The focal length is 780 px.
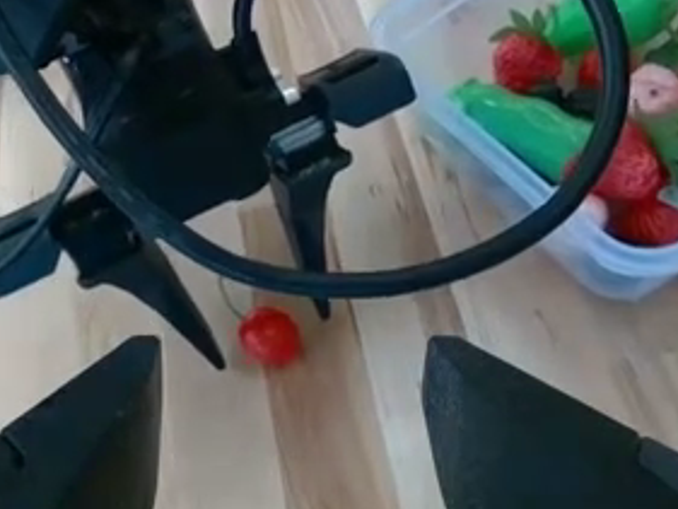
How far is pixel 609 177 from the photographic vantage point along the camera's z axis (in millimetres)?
327

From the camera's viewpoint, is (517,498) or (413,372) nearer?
(517,498)

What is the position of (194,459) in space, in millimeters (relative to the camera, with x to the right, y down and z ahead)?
(-61, 86, 325)

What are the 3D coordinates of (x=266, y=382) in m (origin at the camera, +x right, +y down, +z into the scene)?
(-0.032, 0.055, 0.337)

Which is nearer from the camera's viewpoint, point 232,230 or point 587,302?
point 587,302

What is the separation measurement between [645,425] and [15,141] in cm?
34.8

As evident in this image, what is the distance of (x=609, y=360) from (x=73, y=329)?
236 millimetres

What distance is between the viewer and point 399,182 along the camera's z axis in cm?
38.1

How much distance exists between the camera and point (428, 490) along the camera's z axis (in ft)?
1.006

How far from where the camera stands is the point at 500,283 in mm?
346

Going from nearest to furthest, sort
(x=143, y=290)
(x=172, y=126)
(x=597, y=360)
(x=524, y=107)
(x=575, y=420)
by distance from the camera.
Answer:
(x=575, y=420) → (x=172, y=126) → (x=143, y=290) → (x=597, y=360) → (x=524, y=107)

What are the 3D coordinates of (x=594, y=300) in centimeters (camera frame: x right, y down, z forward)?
(10.3, 1.9, 33.7)

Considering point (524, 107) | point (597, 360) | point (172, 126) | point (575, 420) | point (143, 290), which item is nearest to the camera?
point (575, 420)

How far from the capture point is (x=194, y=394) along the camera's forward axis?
0.339 m

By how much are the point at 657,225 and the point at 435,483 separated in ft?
0.442

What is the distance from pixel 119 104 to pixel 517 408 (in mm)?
193

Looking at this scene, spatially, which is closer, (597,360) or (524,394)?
(524,394)

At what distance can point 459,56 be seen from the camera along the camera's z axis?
39.0 centimetres

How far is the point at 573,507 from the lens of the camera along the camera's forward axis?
0.242 feet

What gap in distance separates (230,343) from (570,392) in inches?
5.60

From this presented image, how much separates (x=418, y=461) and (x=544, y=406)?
237mm

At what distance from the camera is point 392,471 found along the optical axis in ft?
1.024

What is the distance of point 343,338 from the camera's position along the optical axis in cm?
34.3
